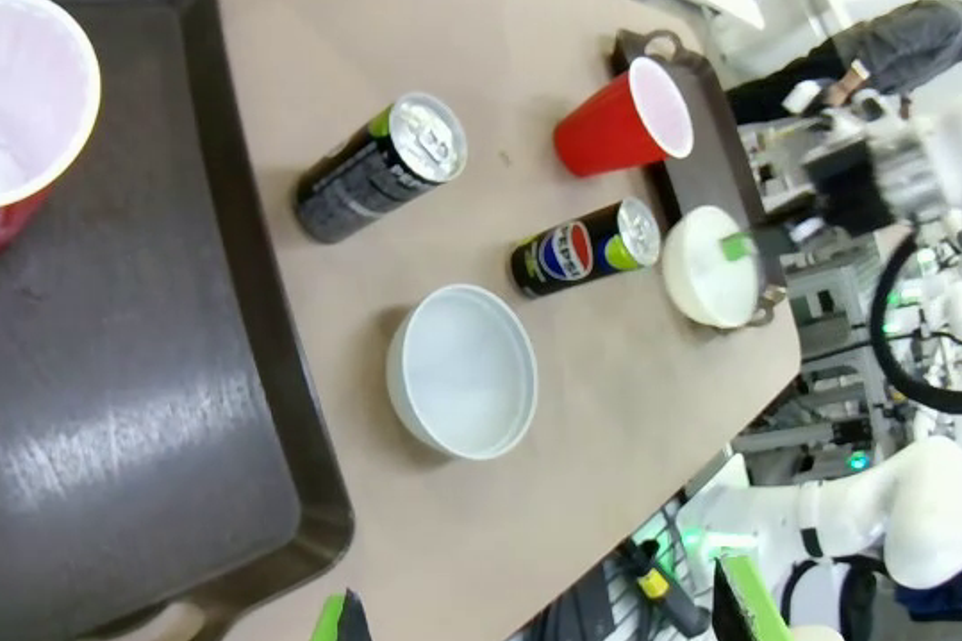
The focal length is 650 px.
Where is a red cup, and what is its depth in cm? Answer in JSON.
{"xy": [634, 125], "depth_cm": 53.2}
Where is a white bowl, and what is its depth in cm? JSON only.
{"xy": [463, 363], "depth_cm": 47.0}
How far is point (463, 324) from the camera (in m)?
0.474
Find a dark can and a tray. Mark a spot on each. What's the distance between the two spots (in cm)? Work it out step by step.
Dark can: pixel (411, 149), depth: about 32.7 cm
Tray: pixel (138, 465), depth: about 30.7 cm
Gap in the image plane: about 22.2 cm
Depth gap = 32.7 - 30.7 = 2.0 cm
Distance = sqrt(gap in the image plane^2 + depth gap^2) = sqrt(22.2^2 + 2.0^2) = 22.3 cm
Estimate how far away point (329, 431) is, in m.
0.404
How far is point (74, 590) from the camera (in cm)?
26.3
